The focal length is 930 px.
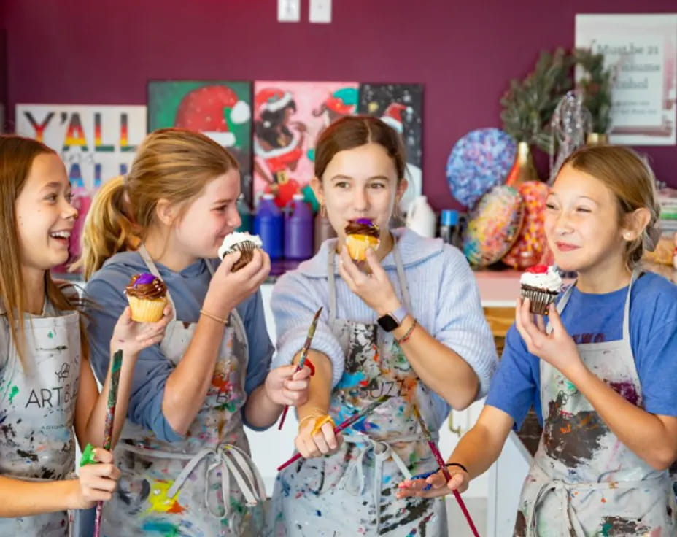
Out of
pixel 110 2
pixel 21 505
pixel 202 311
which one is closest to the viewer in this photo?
pixel 21 505

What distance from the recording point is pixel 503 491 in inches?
79.1

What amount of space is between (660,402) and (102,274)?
0.94m

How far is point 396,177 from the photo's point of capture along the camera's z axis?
171 centimetres

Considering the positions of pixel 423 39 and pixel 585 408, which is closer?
pixel 585 408

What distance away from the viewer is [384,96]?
3.96 meters

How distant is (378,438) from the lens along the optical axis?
1638mm

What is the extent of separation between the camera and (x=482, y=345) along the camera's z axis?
1.63m

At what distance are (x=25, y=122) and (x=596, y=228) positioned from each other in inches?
121

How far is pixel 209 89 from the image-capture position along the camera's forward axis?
393 centimetres

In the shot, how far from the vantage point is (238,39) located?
12.9ft

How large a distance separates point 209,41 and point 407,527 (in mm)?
2787

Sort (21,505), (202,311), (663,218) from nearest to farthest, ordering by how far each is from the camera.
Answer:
(21,505) → (202,311) → (663,218)

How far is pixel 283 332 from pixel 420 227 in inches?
86.2

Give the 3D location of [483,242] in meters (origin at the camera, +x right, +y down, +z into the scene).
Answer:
(0.56, -0.10, 3.61)

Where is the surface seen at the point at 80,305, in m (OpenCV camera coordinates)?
(-0.43, 0.06, 1.56)

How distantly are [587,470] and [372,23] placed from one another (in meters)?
2.85

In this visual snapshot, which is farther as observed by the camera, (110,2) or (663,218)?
(110,2)

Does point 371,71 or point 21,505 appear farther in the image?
point 371,71

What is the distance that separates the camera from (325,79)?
3.97 m

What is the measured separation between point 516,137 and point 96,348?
8.85 ft

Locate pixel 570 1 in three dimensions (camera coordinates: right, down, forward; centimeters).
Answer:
(98, -113, 394)

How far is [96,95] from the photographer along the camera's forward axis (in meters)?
3.94
